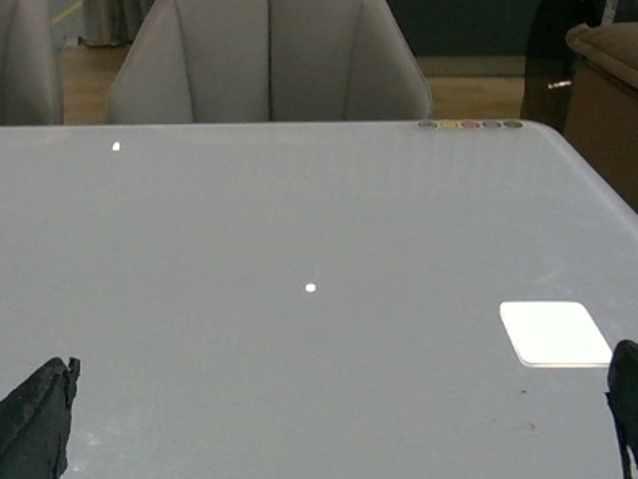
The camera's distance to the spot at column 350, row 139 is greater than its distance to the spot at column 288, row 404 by 39.0 cm.
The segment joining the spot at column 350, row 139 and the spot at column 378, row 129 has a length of 4.7 cm.
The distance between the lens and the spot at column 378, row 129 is 86.5 cm.
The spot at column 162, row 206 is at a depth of 68.3 cm.
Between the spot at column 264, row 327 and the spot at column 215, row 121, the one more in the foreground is the spot at column 264, row 327.
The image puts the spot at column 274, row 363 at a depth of 48.5 cm.
